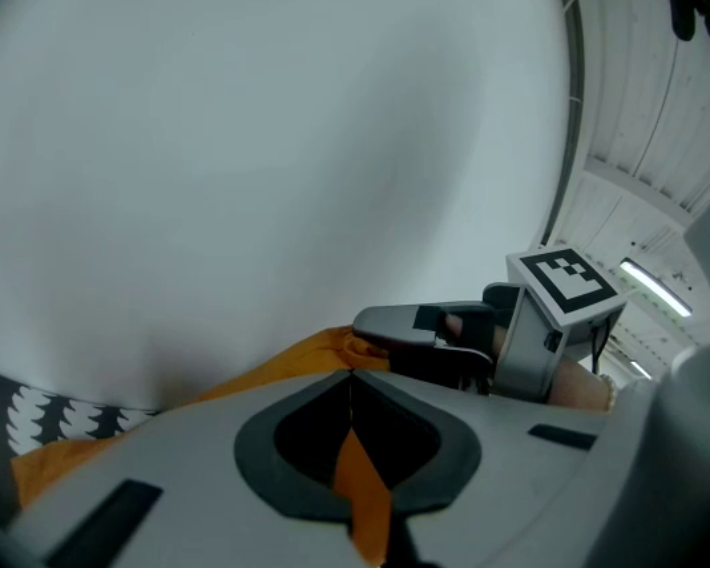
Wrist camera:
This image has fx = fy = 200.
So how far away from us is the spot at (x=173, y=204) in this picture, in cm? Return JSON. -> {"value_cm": 10.4}
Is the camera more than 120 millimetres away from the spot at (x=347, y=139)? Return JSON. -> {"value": true}
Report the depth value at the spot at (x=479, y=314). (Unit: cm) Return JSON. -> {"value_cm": 10.9}
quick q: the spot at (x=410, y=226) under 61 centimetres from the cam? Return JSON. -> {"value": true}
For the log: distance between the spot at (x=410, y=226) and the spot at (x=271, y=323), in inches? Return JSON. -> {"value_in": 8.7}
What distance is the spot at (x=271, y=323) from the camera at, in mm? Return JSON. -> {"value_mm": 218}
